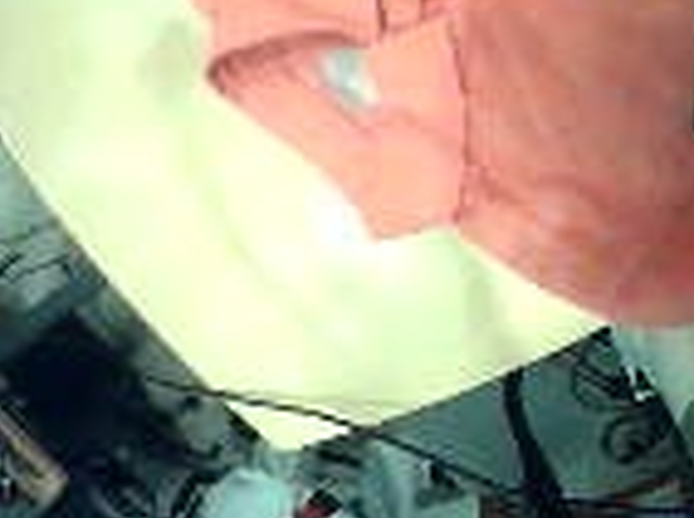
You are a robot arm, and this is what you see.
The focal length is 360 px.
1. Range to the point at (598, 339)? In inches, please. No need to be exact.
16
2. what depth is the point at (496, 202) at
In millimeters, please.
207
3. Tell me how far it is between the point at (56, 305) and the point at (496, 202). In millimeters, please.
1204
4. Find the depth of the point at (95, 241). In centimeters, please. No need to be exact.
32
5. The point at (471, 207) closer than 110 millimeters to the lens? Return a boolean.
false
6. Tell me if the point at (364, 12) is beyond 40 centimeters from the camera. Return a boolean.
false
